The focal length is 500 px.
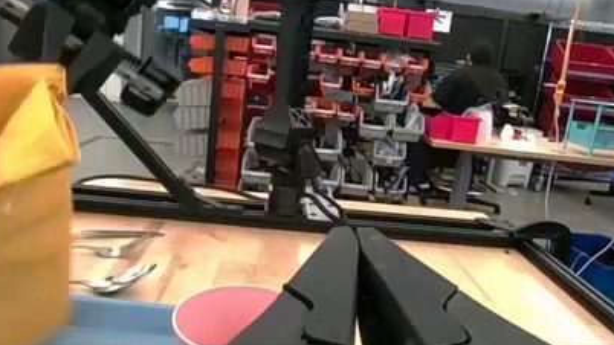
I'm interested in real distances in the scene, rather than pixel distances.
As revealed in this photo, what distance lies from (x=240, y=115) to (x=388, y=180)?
2.600 feet

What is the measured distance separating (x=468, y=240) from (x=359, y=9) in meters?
1.599

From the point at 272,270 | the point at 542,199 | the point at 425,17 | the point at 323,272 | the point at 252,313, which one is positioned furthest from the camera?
the point at 542,199

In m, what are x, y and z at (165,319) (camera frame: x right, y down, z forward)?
(-0.125, 0.130, 0.438)

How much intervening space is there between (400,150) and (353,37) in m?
0.534

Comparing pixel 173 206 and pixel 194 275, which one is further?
pixel 173 206

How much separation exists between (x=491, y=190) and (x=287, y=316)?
12.444ft

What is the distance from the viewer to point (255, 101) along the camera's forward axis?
7.846 ft

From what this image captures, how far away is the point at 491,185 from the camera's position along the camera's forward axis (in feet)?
12.063

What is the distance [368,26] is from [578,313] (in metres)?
1.750

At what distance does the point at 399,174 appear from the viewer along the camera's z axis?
87.33 inches

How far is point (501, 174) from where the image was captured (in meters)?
3.658

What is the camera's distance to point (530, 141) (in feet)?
7.616

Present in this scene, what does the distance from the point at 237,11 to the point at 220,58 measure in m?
0.318

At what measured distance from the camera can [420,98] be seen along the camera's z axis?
2.149m

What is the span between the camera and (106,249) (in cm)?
58.7

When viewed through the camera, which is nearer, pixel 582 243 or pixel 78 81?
pixel 78 81

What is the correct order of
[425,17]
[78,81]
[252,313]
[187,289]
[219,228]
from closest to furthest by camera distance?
1. [252,313]
2. [78,81]
3. [187,289]
4. [219,228]
5. [425,17]

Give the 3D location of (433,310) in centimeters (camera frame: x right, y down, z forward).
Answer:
(1.7, 1.8, 6.6)

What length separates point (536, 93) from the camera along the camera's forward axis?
3.570 meters

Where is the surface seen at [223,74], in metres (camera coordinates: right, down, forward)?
(-0.411, -0.486, 2.419)

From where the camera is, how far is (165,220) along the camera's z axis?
27.85 inches

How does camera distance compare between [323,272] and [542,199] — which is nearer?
[323,272]
